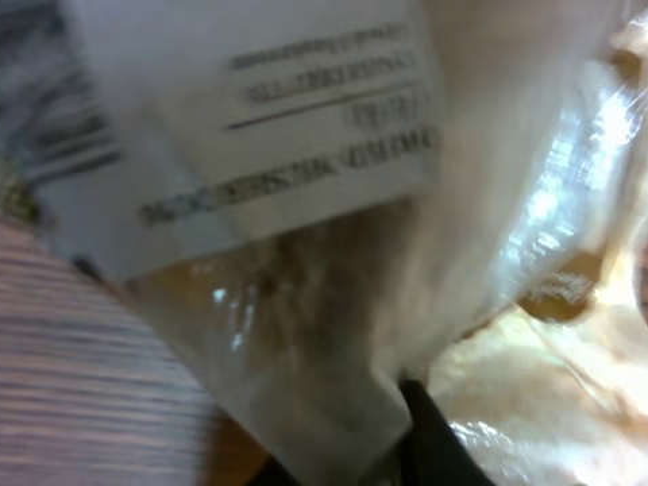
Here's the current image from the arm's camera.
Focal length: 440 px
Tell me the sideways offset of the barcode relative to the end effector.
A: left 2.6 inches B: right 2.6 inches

A

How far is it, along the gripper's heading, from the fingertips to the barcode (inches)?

0.5 inches

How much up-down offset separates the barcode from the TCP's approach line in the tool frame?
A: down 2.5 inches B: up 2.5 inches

B

